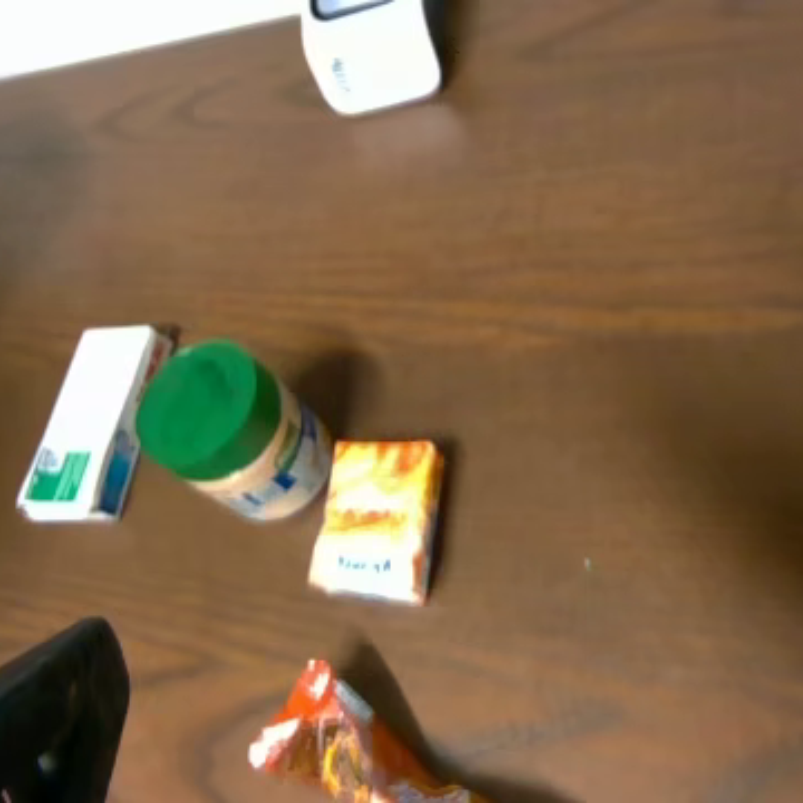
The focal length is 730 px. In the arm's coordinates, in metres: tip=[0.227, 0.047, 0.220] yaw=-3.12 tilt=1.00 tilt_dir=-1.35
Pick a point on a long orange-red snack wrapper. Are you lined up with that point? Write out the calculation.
Long orange-red snack wrapper: at (324, 746)
Going straight down, the gripper lands at: (642, 774)
Error right in the picture ≈ -0.124 m
Error up in the picture ≈ 0.011 m
Picture right, in the arm's axes = (cos(yaw), sin(yaw)) = (cos(-3.12), sin(-3.12)) = (-1.000, -0.022)
Picture up, in the arm's axes = (-sin(yaw), cos(yaw)) = (0.022, -1.000)
Move = error right × picture right + error up × picture up = -0.124 × (-1.000, -0.022) + 0.011 × (0.022, -1.000) = (0.124, -0.008) m
New position = tip + move = (0.227, 0.047) + (0.124, -0.008) = (0.351, 0.039) m
Distance to move = √(0.124² + (-0.008)²) = 0.124 m
Lined up (within 0.02 m)? 0.124 ≥ 0.02, so no
